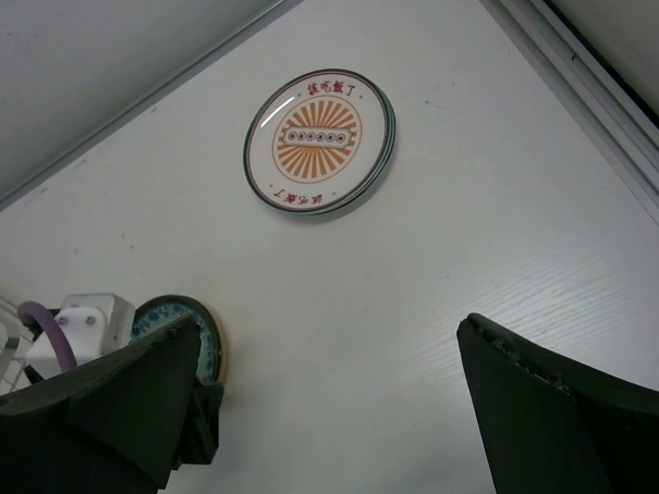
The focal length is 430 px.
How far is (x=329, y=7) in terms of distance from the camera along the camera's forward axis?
0.57 meters

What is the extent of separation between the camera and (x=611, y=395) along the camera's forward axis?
0.07 meters

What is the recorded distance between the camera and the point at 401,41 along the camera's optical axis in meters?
0.51

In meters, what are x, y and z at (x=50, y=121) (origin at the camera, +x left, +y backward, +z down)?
(0.444, -0.683, -0.200)

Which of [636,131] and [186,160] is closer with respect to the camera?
[636,131]

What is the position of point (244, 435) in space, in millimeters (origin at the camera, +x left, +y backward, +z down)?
(89, -444, 198)

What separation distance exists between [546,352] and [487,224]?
329 millimetres

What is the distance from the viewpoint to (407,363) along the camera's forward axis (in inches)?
15.87

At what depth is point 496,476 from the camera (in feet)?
0.38

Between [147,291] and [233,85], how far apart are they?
0.30 m

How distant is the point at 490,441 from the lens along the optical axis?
0.12m

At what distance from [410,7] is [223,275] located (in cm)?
39.4

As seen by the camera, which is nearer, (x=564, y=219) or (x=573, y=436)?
(x=573, y=436)

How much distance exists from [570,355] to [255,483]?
0.32 metres

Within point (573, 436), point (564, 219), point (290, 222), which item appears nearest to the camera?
point (573, 436)

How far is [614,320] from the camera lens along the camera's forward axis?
13.80 inches

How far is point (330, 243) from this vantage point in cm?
47.0

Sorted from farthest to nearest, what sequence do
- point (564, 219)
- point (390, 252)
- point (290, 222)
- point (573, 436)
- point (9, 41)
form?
point (9, 41) > point (290, 222) > point (390, 252) > point (564, 219) > point (573, 436)

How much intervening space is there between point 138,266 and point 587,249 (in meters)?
0.52

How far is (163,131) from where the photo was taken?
62.0cm

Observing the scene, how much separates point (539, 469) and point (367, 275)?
354mm

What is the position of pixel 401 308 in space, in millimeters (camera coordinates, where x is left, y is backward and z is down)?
(-71, -420, 61)

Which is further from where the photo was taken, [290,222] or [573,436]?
[290,222]
